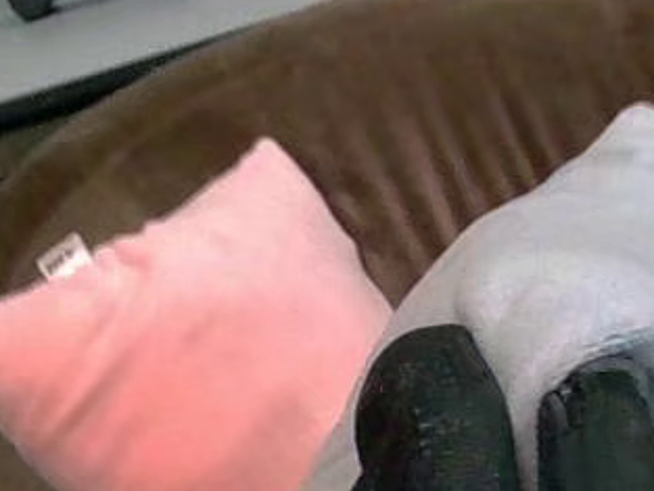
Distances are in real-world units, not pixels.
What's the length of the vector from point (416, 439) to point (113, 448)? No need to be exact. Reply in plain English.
I'd say 407 millimetres.
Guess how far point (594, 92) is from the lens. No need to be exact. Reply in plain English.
It's 699 millimetres away.
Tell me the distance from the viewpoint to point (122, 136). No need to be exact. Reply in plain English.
Point (122, 136) sits about 668 millimetres away.
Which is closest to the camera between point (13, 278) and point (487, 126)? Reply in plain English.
Point (13, 278), it seems.
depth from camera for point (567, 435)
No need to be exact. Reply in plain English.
67 millimetres, roughly.
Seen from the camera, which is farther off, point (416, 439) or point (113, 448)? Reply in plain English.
Looks like point (113, 448).
